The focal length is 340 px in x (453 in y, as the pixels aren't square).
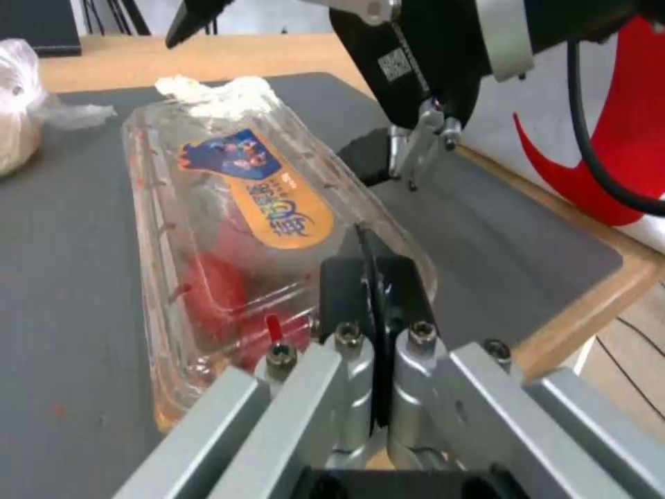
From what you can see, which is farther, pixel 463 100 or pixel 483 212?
pixel 483 212

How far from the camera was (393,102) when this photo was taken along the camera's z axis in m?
0.155

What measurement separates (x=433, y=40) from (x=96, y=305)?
0.567ft

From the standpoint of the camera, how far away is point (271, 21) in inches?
119.99

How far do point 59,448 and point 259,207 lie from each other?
0.455ft

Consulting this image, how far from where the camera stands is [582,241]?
0.229 m

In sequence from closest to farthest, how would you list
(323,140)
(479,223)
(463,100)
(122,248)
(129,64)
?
(463,100) → (122,248) → (479,223) → (323,140) → (129,64)

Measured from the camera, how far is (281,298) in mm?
170

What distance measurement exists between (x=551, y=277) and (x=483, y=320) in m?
0.062

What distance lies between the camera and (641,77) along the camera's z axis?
0.190m

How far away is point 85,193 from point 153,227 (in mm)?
63

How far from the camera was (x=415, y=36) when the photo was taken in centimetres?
13.2

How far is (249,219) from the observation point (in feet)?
0.707

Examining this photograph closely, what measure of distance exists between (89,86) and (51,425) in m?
0.376

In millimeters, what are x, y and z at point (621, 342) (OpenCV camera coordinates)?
(1109, 261, 1273)

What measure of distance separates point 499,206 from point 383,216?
93 mm

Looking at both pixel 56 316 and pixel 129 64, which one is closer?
pixel 56 316

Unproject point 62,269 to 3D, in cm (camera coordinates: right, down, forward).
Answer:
(-13.8, 0.7, 17.2)

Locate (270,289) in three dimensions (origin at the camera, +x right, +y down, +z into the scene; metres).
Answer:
(-0.031, 0.015, 0.174)

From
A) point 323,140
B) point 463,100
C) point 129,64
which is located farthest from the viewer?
point 129,64

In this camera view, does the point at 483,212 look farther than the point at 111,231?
Yes

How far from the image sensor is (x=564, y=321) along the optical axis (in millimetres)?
180

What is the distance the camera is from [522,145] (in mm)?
262
